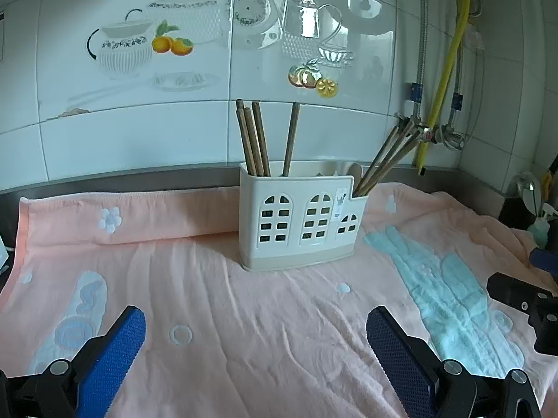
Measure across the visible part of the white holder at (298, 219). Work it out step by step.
Actual span ~ 15.5 cm
Edges: (301, 161), (304, 265)
Span in the image = sqrt((304 - 301)**2 + (265 - 161)**2) = 104 px
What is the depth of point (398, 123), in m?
0.512
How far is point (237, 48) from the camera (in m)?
0.369
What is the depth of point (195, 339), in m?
0.283
